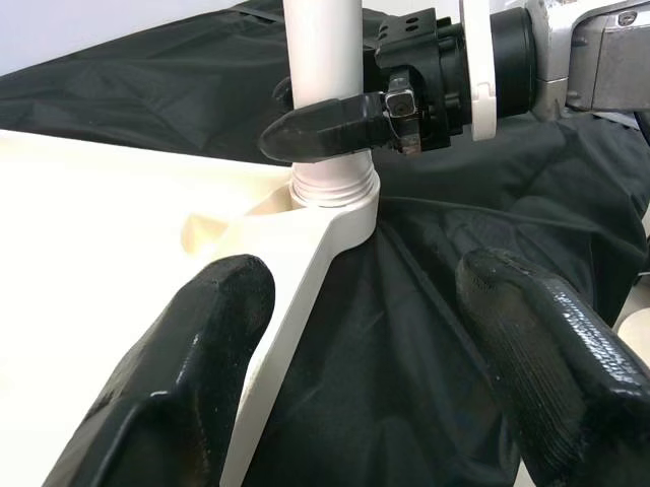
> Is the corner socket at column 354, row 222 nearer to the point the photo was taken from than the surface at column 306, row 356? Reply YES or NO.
NO.
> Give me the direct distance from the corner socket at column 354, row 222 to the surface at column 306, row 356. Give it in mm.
About 82 mm, straight-line.
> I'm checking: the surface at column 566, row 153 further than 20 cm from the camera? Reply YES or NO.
YES.
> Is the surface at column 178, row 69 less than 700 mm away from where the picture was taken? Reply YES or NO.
YES.
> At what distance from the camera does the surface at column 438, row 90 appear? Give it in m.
Estimated at 0.186 m.
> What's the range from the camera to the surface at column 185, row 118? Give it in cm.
Estimated at 36.2 cm.
